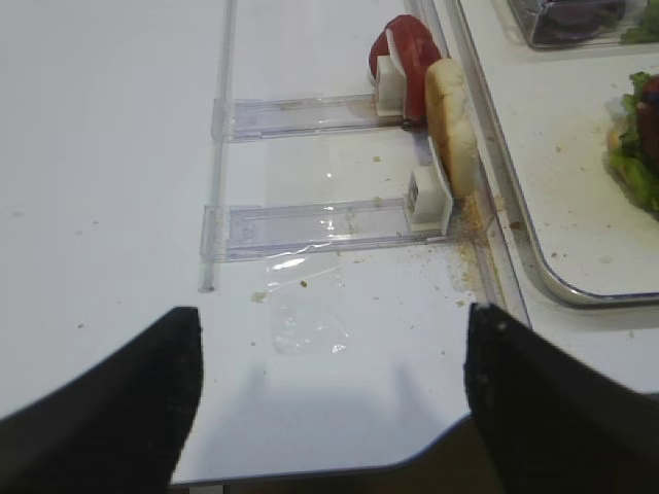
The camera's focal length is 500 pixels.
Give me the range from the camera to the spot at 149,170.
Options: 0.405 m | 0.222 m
0.405 m
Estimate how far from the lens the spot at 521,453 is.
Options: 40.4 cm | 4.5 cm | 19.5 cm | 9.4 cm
9.4 cm
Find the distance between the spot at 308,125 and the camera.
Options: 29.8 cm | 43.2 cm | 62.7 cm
43.2 cm
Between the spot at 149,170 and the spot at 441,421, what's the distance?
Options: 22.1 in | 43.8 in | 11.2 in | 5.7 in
11.2 in
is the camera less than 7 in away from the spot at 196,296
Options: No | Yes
No
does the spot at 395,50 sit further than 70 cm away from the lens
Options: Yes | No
No
